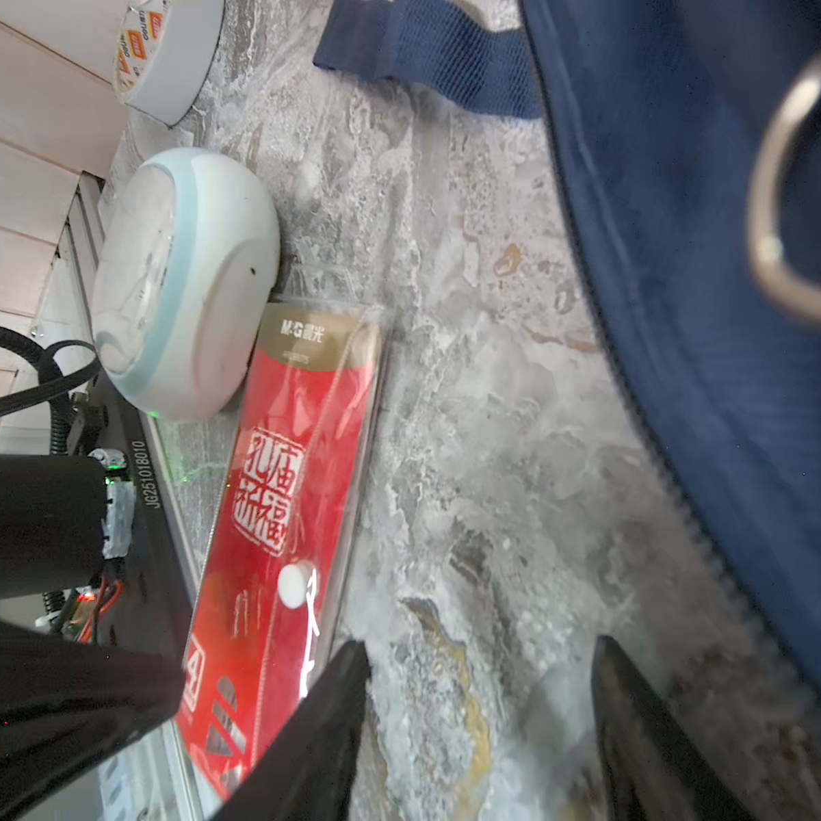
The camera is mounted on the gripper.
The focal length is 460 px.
If each half of the frame held a separate inventory, which half's inventory, right or left, would be missing the red packet at (282, 534)?
Answer:
Right.
With y growing downward, would a filter keeping objects whose y is greater than the y of the red packet at (282, 534) keep the blue strap at (414, 41)?
Answer:
No.
After turning the image 90 degrees clockwise, is the red packet at (282, 534) above or below the blue strap at (414, 41)?
Answer:
Above.
